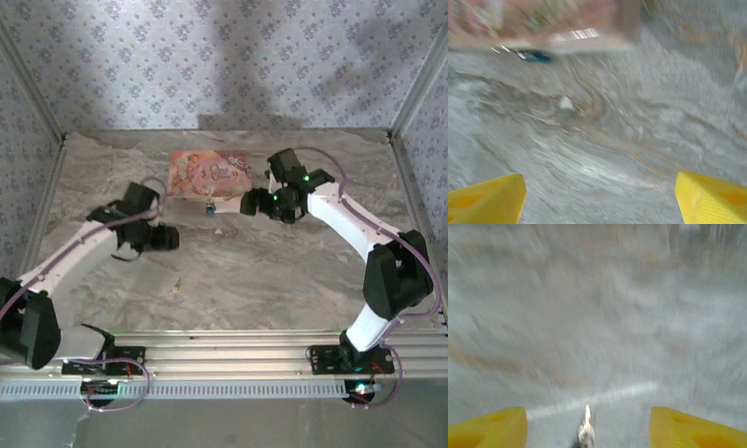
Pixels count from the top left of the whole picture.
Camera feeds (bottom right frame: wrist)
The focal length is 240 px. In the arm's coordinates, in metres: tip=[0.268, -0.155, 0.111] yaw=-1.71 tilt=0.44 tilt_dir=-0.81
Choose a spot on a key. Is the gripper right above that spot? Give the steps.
Key: pixel (585, 433)
Going straight down, the gripper lands at: (552, 361)
Offset right in the image: about 0.027 m
Offset up in the image: about -0.065 m
Image right, in the arm's axes = (cos(yaw), sin(yaw)) = (cos(-1.71), sin(-1.71)) = (-0.139, -0.990)
Image up, in the arm's axes = (-sin(yaw), cos(yaw)) = (0.990, -0.139)
Move = offset right * image right + offset up * image up = 0.027 * (-0.139, -0.990) + (-0.065) * (0.990, -0.139) = (-0.068, -0.018) m
New position = tip + move = (0.268, -0.155) + (-0.068, -0.018) = (0.200, -0.173) m
Length of the move = sqrt((-0.068)^2 + (-0.018)^2) = 0.070 m
Lined up (within 0.02 m)? 0.070 >= 0.02, so no
